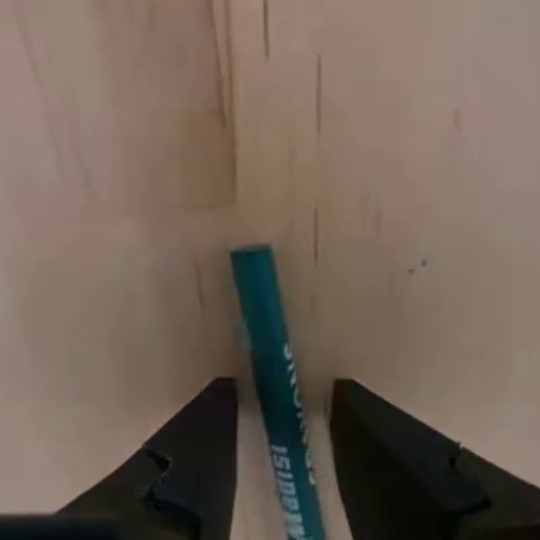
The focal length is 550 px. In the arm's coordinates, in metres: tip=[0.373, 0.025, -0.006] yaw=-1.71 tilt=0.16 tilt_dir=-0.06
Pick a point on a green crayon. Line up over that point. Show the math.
Green crayon: at (281, 419)
Spot straight below the gripper: (292, 399)
Offset right in the image: about -0.002 m
Offset up in the image: about -0.001 m
Image right, in the arm's axes = (cos(yaw), sin(yaw)) = (cos(-1.71), sin(-1.71)) = (-0.139, -0.990)
Image up, in the arm's axes = (-sin(yaw), cos(yaw)) = (0.990, -0.139)
Move = offset right * image right + offset up * image up = -0.002 * (-0.139, -0.990) + (-0.001) * (0.990, -0.139) = (-0.001, 0.002) m
Target = tip + move = (0.373, 0.025) + (-0.001, 0.002) = (0.372, 0.027) m
Distance to move = sqrt((-0.001)^2 + 0.002^2) = 0.002 m
Already lined up (within 0.02 m)? 0.002 < 0.02, so yes
